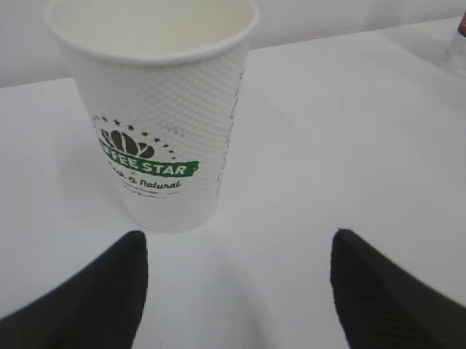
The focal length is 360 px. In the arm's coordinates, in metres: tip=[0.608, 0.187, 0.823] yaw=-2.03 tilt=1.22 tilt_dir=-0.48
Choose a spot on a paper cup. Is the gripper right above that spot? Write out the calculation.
Paper cup: pixel (161, 97)
Where the gripper would land: (226, 341)
Error right in the image: about -0.032 m
Error up in the image: about 0.044 m
Image right, in the arm's axes = (cos(yaw), sin(yaw)) = (cos(-2.03), sin(-2.03)) = (-0.443, -0.896)
Image up, in the arm's axes = (-sin(yaw), cos(yaw)) = (0.896, -0.443)
Move = error right * image right + error up * image up = -0.032 * (-0.443, -0.896) + 0.044 * (0.896, -0.443) = (0.054, 0.009) m
Goal = tip + move = (0.608, 0.187) + (0.054, 0.009) = (0.662, 0.196) m
Length of the move = sqrt(0.054^2 + 0.009^2) = 0.055 m
Lined up (within 0.02 m)? 0.055 >= 0.02, so no
